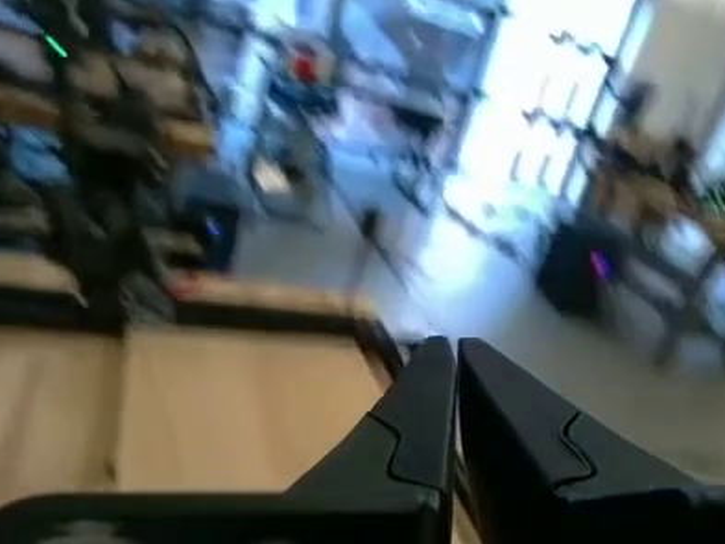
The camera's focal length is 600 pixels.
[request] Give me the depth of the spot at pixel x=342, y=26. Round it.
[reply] 380 centimeters
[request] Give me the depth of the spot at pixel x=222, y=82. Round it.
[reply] 383 centimeters
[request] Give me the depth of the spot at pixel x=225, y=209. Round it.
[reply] 235 centimeters
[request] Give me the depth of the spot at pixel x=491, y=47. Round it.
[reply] 392 centimeters
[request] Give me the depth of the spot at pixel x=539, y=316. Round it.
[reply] 348 centimeters
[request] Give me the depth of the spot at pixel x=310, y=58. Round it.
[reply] 385 centimeters
